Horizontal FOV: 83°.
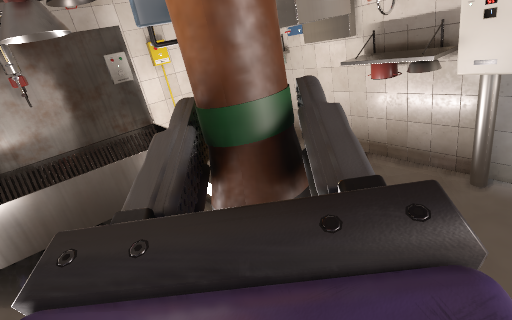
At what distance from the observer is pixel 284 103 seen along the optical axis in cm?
12.0

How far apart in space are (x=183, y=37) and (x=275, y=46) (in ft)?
0.11

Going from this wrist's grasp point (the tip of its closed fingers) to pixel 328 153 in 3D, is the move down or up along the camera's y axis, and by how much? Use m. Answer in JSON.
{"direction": "down", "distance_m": 0.024}

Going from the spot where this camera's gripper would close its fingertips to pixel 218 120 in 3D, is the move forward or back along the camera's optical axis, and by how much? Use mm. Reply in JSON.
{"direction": "back", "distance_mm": 38}

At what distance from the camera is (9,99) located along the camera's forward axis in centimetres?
250.3

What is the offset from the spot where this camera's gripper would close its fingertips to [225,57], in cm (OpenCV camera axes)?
(-0.8, -1.1, -4.8)

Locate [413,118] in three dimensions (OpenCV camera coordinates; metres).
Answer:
(1.362, -0.359, 2.505)

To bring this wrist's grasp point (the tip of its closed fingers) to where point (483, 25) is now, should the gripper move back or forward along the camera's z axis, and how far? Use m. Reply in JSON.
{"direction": "forward", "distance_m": 1.568}

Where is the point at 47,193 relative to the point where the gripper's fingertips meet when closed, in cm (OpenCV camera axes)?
(-144.1, 25.8, 185.5)

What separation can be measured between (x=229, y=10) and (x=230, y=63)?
17mm

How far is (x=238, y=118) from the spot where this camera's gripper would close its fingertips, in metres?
0.04

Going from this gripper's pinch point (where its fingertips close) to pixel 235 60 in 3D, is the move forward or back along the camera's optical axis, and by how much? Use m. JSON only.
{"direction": "back", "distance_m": 0.047}

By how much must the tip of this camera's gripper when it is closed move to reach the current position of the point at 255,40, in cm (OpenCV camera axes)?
(0.3, -1.7, -4.7)

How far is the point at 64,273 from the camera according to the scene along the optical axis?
0.06m

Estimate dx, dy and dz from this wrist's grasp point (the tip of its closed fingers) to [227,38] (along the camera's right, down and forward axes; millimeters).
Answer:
(-7, -17, -50)

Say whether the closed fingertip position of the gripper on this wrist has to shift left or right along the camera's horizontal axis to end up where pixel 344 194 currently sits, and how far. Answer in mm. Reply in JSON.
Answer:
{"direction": "right", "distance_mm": 23}

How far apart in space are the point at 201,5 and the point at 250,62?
25 millimetres

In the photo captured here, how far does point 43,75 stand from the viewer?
260.2cm

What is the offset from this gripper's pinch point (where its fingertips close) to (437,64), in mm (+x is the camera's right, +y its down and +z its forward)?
(1262, -637, 1858)

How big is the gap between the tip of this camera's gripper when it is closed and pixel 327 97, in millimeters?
3215
